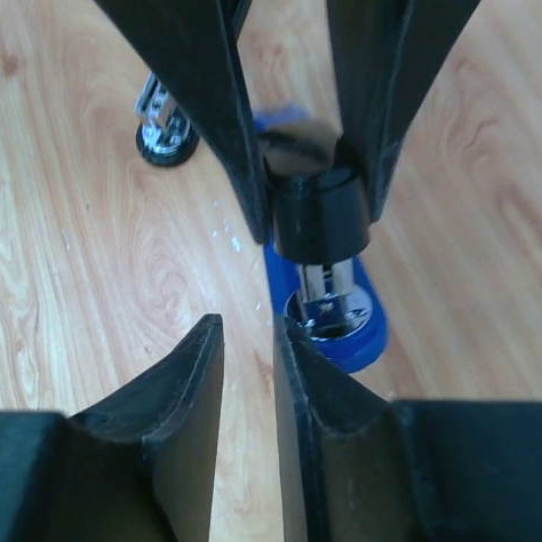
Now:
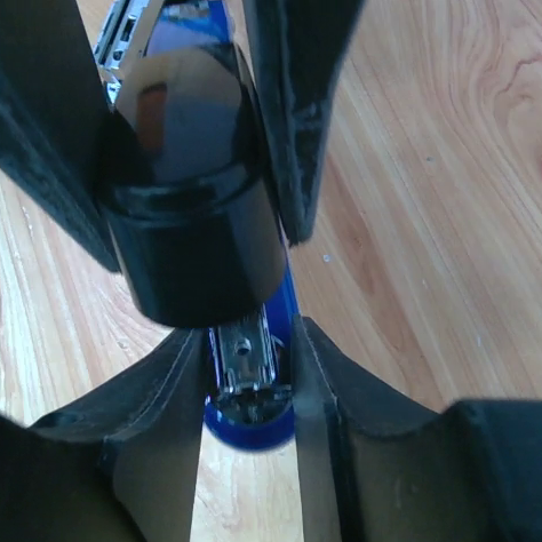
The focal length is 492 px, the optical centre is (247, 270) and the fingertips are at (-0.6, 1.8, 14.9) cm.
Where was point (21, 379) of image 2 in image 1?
[54, 380]
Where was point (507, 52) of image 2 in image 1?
[470, 116]
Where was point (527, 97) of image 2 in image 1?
[486, 152]
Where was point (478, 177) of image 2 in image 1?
[449, 213]
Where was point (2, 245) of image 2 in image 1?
[42, 262]
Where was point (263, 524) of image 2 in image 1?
[271, 508]
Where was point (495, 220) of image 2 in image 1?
[464, 248]
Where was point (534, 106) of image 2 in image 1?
[492, 159]
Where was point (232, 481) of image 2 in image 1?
[244, 469]
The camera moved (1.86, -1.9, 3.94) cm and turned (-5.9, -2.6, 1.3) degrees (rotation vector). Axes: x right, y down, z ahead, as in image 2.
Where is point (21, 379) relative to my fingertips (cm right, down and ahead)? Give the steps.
Same point in image 1: (54, 380)
Lens distortion: small
Without the rotation = (54, 380) rotated by (5.9, 2.6, -1.3) degrees = (84, 330)
Disparity in x = 84 - 21 = 63 px
Pixels from centre = 84 - 247 = -163 px
Depth = (focal length * move right - pixels from centre * move ahead) / disparity = (492 * 1.86 - (-163) * 3.94) / 63 = (915.12 - (-642.22)) / 63 = 1557.34 / 63 = 24.7 cm
Right of the camera = (x - centre x) * depth / focal length = (21 - 247) * 24.7 / 492 = -11.3 cm
Down from the camera = (y - centre y) * depth / focal length = (379 - 270) * 24.7 / 492 = 5.5 cm
From the fingertips = (right, down, depth) - fingertips = (-11.3, 5.5, 24.7) - (-0.6, 1.8, 14.9) = (-10.7, 3.7, 9.8) cm
Would closing now pinch that exact spot? no
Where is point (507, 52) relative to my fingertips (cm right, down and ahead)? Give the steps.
Same point in image 1: (470, 116)
Lens distortion: small
Without the rotation = (470, 116) rotated by (5.9, 2.6, -1.3) degrees = (503, 48)
Disparity in x = 503 - 507 = -4 px, too small to triangulate
Depth ~ 22.3 cm
Right of the camera ~ 11.9 cm
Down from the camera ~ -10.0 cm
From the fingertips = (right, down, depth) - fingertips = (11.9, -10.0, 22.3) - (-0.6, 1.8, 14.9) = (12.5, -11.8, 7.4) cm
Would closing now pinch that exact spot? no
